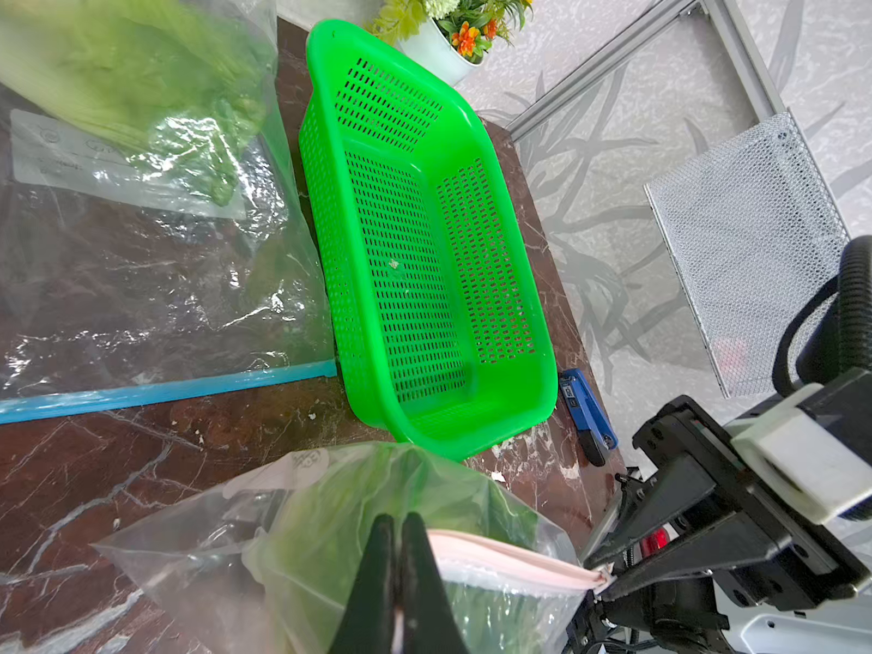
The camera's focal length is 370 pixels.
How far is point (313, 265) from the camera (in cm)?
31.5
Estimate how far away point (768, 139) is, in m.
0.534
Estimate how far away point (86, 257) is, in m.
0.236
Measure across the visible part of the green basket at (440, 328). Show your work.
Real span ≈ 37.6 cm
Opposite edges: (378, 39), (467, 456)
Apparent span = √((467 − 378)² + (456 − 39)²) = 426 px
